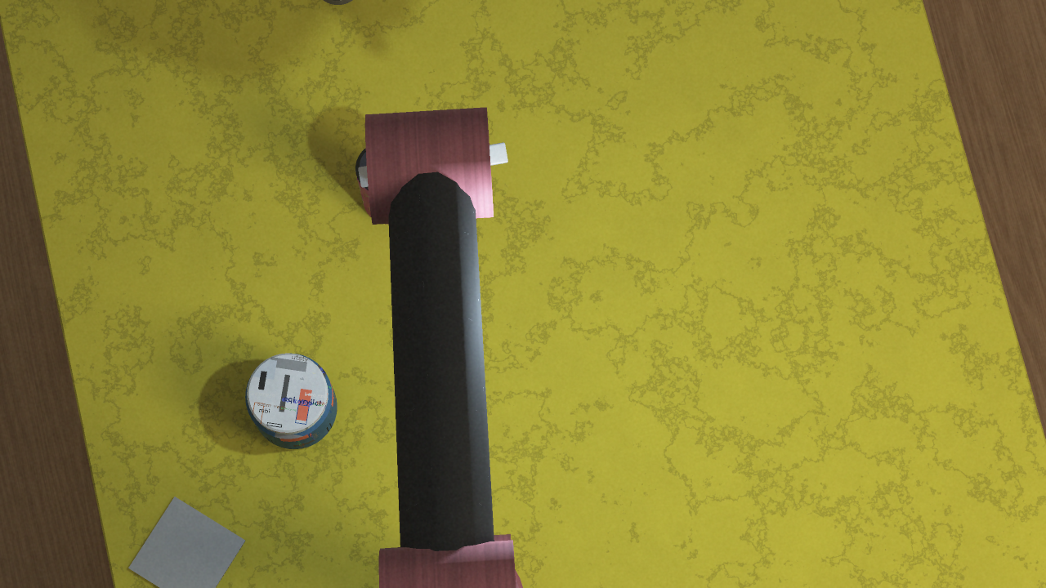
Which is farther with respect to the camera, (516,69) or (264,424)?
(516,69)

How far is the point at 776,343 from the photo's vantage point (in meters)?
2.60

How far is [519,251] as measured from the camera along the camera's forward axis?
2621 mm

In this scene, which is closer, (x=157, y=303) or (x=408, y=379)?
(x=408, y=379)

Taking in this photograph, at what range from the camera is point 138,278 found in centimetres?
261.4

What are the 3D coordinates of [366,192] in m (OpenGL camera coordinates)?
(-0.154, 0.100, -2.514)

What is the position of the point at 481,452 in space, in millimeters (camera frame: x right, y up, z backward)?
(-31, -119, -1915)

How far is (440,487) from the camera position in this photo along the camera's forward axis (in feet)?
6.18

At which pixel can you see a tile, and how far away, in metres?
(186,550), 2.553 metres

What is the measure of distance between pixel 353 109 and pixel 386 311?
8.56 inches

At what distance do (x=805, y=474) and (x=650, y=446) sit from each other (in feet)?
0.52

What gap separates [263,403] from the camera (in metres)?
2.49

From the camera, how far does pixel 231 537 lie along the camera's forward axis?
2.56 metres

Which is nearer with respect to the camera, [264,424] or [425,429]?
[425,429]

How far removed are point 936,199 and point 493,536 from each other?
906mm

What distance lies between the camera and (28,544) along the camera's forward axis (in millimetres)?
3254

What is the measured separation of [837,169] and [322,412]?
594 mm

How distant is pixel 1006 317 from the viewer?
2607 mm
